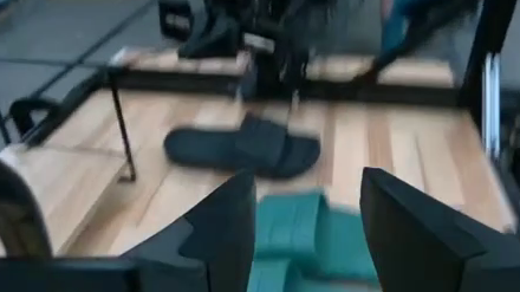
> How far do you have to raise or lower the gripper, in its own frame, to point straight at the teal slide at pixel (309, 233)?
down by 20.3 cm
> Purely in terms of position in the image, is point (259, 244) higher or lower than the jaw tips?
lower
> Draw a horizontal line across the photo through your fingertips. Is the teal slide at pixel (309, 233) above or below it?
below
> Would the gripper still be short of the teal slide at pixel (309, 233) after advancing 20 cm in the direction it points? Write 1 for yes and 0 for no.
1
